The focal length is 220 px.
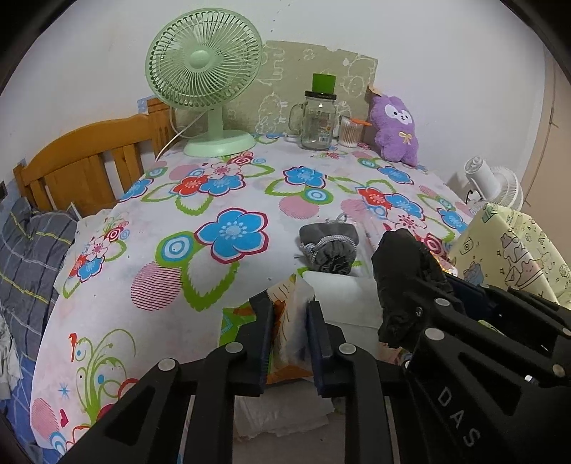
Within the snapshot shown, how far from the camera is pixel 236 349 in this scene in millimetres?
75

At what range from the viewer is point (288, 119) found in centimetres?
53.6

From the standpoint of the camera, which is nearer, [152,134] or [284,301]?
[284,301]

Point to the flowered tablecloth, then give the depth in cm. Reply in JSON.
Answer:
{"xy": [143, 250], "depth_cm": 21.0}

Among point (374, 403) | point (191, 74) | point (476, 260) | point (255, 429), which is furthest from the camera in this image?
point (191, 74)

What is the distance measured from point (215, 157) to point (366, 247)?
35.2cm

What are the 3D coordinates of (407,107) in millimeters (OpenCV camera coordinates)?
(373, -447, 506)

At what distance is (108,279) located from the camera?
0.575 feet

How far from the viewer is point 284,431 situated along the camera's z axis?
0.346ft

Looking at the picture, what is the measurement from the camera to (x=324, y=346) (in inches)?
3.06

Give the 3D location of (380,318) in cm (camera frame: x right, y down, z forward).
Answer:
(6.7, 5.0, 14.5)

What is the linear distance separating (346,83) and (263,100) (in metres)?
0.239

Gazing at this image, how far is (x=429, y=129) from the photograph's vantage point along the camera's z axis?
554 mm

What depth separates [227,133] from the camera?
18.59 inches

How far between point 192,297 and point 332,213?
0.649 ft

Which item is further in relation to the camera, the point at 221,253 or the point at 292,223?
the point at 292,223

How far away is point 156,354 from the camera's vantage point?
0.439ft

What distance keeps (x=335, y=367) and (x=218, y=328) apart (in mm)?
116
